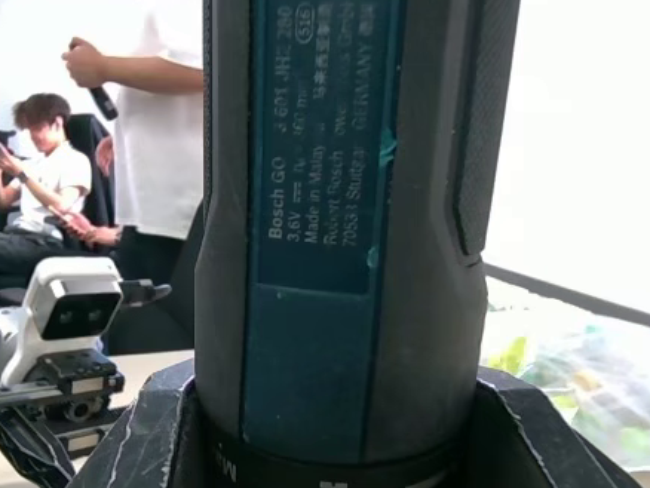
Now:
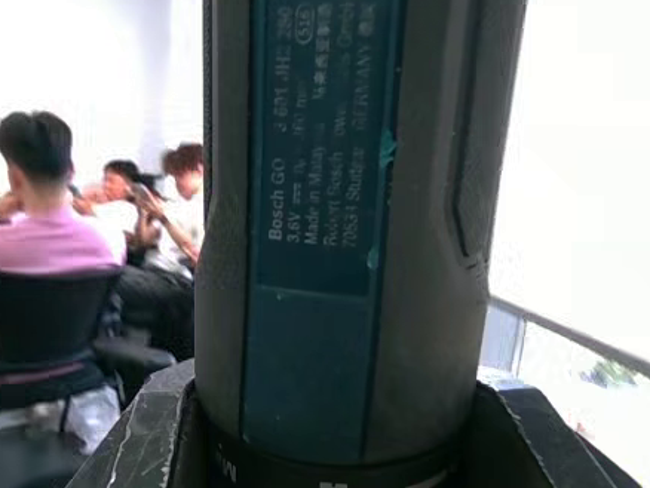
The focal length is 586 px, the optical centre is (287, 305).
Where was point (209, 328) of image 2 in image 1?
on the gripper
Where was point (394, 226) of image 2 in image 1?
on the gripper
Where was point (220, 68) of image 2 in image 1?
on the gripper
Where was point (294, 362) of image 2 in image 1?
on the gripper
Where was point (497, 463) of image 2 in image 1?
on the gripper
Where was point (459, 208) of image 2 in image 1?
on the gripper
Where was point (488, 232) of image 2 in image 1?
on the gripper
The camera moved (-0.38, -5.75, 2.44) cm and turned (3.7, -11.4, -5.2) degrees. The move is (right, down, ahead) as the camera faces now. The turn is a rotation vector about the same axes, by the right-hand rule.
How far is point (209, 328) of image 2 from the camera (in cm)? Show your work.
Match in image 1: it moves with the camera, so can't triangulate
Depth: about 7.3 cm
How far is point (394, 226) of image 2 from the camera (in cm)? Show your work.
Match in image 1: it moves with the camera, so can't triangulate
Depth: about 6.2 cm
